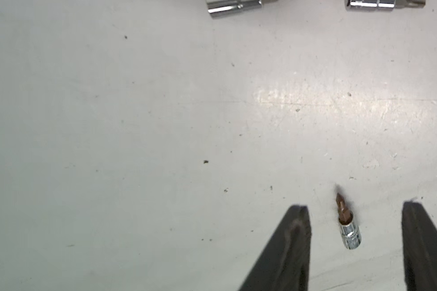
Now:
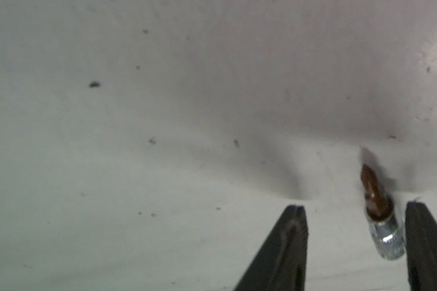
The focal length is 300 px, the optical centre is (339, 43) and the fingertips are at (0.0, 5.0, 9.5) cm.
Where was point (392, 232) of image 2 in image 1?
[352, 230]
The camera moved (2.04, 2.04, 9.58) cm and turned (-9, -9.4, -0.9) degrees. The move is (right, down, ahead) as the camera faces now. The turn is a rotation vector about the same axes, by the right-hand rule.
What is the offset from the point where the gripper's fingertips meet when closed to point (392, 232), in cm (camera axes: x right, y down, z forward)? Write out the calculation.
Same point in image 1: (352, 230)
Lens distortion: small, but non-square pixels can throw off triangulation
Estimated depth ≈ 10.5 cm
Right of the camera ≈ 1.8 cm
Down from the camera ≈ 6.2 cm
Offset = (right, down, depth) - fingertips = (1.8, 6.2, 10.5) - (0.0, 5.0, 9.5) = (1.8, 1.2, 1.0) cm
Between the fingers? maybe
